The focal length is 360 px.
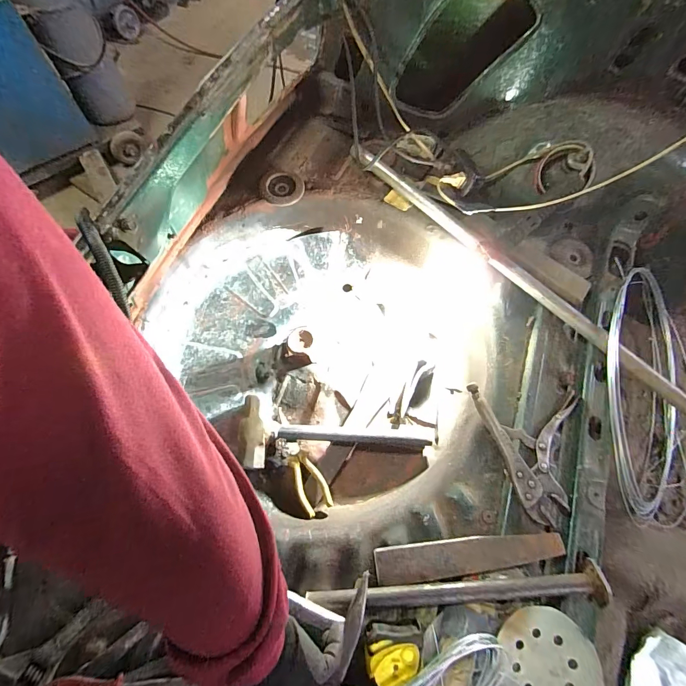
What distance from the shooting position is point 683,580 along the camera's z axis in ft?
2.250

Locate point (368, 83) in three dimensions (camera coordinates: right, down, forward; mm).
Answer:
(54, -548, 769)

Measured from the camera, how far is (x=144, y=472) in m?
0.174

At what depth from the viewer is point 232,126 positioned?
0.671 meters

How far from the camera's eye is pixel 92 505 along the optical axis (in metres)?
0.163

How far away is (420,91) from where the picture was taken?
2.778ft

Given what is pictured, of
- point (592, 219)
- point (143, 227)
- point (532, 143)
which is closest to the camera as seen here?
point (143, 227)

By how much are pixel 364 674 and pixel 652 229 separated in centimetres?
88.8

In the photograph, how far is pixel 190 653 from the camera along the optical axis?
0.277m

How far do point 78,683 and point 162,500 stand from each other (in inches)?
17.47

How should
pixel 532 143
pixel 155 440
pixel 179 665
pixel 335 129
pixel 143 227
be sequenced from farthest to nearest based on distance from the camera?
1. pixel 335 129
2. pixel 532 143
3. pixel 143 227
4. pixel 179 665
5. pixel 155 440

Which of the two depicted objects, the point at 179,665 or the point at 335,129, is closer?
the point at 179,665

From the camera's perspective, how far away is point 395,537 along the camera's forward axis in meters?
0.504

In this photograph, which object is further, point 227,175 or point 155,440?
point 227,175

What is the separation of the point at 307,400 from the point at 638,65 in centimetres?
78.4

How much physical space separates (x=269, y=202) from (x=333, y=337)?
300mm

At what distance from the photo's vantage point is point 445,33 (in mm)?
737

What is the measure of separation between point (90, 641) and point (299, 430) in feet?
1.230

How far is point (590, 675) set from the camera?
42.5cm

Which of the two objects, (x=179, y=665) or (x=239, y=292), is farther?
(x=239, y=292)

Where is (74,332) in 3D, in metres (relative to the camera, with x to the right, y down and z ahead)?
(-0.107, -0.004, 0.145)

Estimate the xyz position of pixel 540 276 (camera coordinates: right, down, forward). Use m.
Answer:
(0.353, -0.118, 0.653)

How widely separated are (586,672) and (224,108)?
0.840 m
